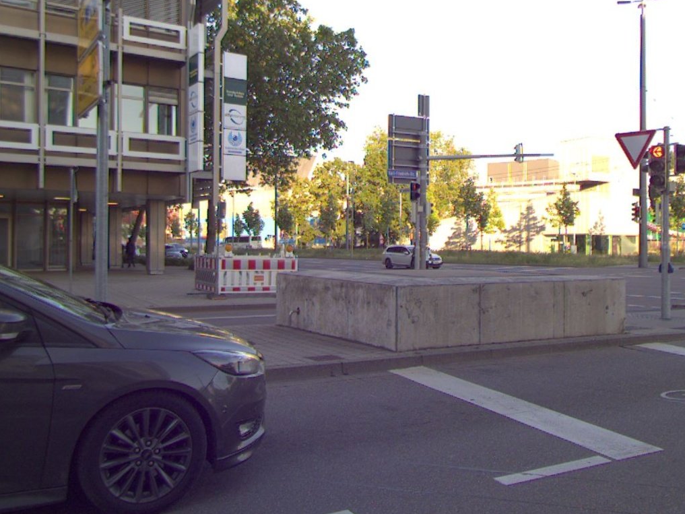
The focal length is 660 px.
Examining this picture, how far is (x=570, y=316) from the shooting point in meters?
8.95

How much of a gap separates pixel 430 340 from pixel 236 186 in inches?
1756

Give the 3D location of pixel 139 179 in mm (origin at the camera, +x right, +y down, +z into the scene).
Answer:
(-7609, -2807, 25308)

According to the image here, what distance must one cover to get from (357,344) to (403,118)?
21.1 metres

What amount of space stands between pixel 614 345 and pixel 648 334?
3.20 feet

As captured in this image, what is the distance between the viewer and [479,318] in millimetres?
8219

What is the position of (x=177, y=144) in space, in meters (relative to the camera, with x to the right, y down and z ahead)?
(-6.14, -4.05, 24.92)

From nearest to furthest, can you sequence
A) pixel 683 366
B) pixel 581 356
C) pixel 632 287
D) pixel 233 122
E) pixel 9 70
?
1. pixel 683 366
2. pixel 581 356
3. pixel 632 287
4. pixel 9 70
5. pixel 233 122

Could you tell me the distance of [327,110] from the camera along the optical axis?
129 feet

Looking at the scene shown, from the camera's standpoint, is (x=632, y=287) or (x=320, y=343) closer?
(x=320, y=343)

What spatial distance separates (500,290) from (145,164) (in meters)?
18.8

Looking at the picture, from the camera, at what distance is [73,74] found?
9.15m

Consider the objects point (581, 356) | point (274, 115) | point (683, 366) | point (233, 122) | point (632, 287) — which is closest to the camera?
point (683, 366)

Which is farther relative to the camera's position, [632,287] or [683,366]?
[632,287]

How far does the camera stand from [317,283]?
9368mm

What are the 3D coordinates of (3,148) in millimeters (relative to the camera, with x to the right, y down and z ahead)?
(-10998, -3390, 21953)

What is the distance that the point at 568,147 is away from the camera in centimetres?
7745

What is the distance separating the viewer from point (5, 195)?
29.3 meters

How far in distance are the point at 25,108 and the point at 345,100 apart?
16.1 metres

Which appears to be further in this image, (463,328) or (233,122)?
(233,122)

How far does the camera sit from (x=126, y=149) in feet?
78.8

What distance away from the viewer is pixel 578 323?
29.7ft

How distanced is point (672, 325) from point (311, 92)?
89.7 feet
